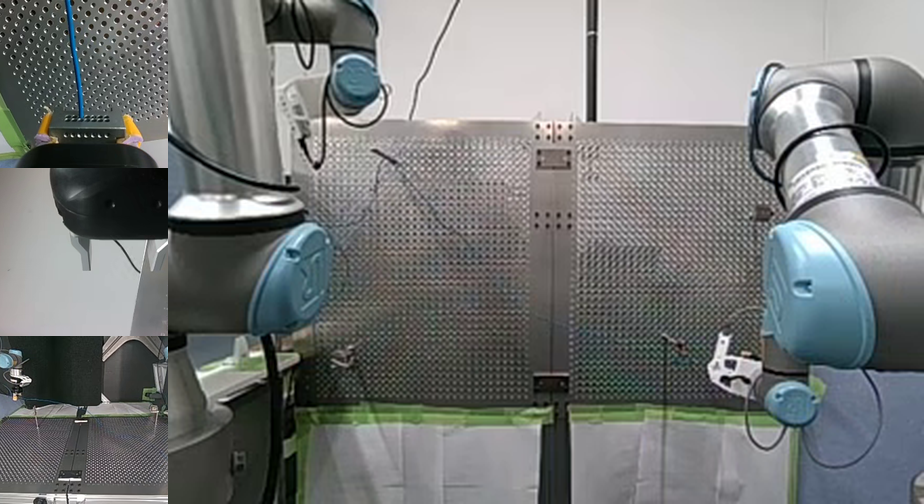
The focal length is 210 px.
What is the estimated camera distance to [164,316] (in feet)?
1.06

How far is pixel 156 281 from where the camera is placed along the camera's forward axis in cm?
34.6

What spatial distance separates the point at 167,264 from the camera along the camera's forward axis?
1.143 feet

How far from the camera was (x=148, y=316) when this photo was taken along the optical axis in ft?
1.09

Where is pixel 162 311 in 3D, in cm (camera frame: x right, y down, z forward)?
(12.4, 9.4, 32.8)

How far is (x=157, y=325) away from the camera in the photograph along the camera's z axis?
0.32 meters

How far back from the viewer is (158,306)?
0.33m

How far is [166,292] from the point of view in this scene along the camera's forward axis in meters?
0.33

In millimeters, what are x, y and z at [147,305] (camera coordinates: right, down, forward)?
(103, 88, 338)

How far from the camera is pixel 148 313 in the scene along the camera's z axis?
33.4 centimetres

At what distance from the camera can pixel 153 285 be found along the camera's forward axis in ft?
1.13
